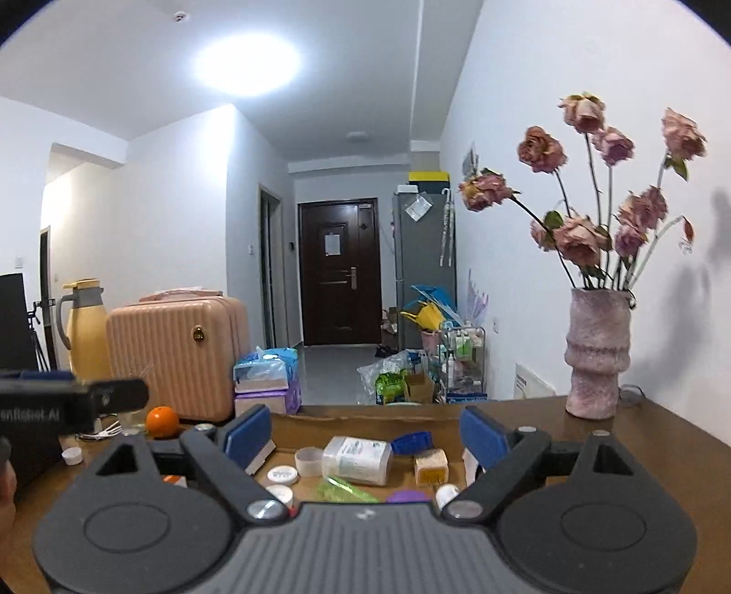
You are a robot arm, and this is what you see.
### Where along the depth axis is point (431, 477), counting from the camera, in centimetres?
38.4

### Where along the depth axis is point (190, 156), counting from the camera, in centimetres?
251.8

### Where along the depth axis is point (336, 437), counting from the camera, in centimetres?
44.8

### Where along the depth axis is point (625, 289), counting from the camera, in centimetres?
46.5

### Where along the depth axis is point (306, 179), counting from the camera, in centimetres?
451.8

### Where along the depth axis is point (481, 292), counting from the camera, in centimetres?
214.7

